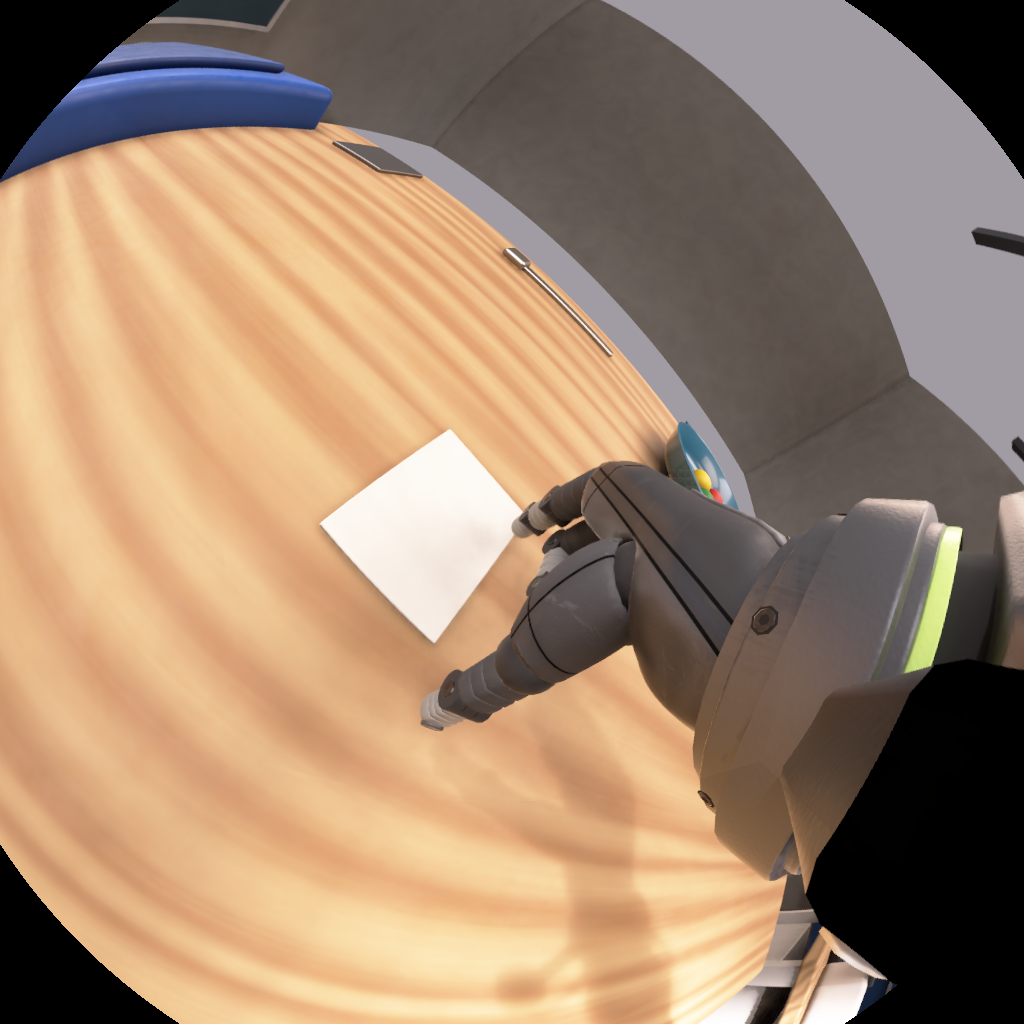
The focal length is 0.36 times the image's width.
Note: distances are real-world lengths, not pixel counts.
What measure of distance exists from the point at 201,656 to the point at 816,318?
22.227 feet

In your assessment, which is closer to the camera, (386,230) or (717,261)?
(386,230)

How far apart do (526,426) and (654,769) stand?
268 mm

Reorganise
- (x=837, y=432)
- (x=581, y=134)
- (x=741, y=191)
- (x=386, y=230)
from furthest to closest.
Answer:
1. (x=837, y=432)
2. (x=581, y=134)
3. (x=741, y=191)
4. (x=386, y=230)

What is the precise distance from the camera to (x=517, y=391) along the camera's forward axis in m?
0.281

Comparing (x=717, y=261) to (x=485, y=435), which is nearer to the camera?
(x=485, y=435)

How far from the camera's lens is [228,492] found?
11.5cm

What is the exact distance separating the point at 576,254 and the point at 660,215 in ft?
4.796

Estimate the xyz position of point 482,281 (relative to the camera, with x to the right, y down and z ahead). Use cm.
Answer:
(-3.2, -24.7, 34.1)

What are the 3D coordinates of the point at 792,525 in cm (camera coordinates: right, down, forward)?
(413.4, 19.9, 432.8)

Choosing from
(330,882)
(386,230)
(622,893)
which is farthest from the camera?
(386,230)

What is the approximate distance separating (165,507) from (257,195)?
0.299 metres

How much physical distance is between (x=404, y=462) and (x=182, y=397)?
0.116 m

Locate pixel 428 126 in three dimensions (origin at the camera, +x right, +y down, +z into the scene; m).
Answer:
(-1.264, -5.838, 3.255)

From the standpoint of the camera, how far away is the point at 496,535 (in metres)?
0.197

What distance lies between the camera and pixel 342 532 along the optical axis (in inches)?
5.55

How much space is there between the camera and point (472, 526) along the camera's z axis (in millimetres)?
189

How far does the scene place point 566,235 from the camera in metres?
4.454

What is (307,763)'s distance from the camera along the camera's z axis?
9.4cm

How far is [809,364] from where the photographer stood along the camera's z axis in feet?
13.931

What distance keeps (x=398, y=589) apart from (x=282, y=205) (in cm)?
33.5

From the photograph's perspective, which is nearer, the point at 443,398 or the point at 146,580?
the point at 146,580

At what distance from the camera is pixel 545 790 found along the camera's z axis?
0.147 meters
